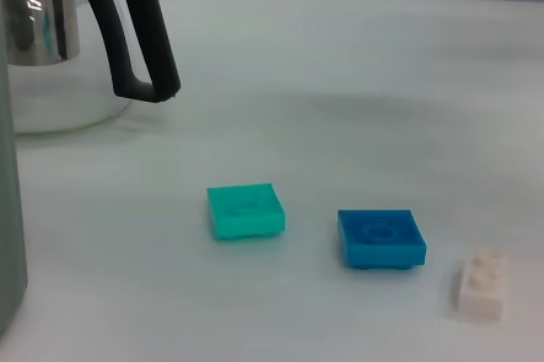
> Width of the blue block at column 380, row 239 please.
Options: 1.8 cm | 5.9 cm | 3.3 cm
3.3 cm
